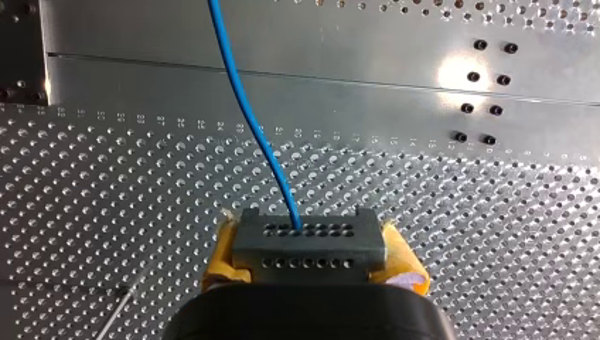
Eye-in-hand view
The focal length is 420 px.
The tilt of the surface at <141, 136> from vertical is 90°.
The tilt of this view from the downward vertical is 17°.
